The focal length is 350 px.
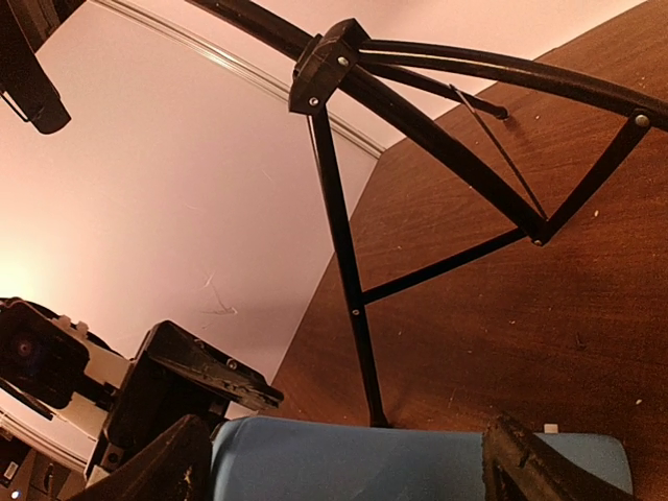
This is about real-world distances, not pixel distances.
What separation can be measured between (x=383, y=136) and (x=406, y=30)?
0.332 m

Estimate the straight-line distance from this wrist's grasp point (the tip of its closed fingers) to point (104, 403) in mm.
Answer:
132

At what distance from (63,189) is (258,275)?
0.491 m

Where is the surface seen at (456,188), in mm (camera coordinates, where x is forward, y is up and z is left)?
(451, 80, -157)

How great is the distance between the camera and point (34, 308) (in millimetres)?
114

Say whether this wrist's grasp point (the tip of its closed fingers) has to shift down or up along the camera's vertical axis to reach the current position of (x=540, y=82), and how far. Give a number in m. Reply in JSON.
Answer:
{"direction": "up", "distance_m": 0.125}

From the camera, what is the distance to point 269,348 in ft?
2.452

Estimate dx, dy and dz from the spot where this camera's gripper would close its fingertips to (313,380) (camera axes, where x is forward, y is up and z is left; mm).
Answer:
(442, -155, 42)

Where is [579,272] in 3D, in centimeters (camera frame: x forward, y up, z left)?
(22.5, -1.9, -18.2)

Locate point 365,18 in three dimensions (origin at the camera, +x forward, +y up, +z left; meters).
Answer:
(0.520, 0.395, -0.046)

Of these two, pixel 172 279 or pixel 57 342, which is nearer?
pixel 57 342

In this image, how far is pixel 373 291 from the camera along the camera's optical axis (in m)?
0.264

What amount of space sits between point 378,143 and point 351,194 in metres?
0.151

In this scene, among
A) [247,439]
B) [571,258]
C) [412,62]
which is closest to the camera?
[247,439]

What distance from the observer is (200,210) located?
725 mm

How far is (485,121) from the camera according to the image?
0.461 m

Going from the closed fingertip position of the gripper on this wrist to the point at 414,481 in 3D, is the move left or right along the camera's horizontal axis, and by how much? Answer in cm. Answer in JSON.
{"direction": "right", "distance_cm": 2.0}

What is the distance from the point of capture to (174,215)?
0.702 metres

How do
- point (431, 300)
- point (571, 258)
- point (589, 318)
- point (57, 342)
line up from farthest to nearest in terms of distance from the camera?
point (431, 300) > point (571, 258) > point (589, 318) > point (57, 342)

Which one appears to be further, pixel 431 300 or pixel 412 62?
pixel 431 300

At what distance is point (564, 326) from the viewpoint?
8.51 inches

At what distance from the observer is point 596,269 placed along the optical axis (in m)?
0.211

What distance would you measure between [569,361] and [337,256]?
17.9 cm

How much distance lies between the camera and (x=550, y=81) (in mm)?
120

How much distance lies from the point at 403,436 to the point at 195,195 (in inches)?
28.65

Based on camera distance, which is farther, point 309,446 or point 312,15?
point 312,15

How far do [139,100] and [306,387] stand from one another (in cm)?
71.7
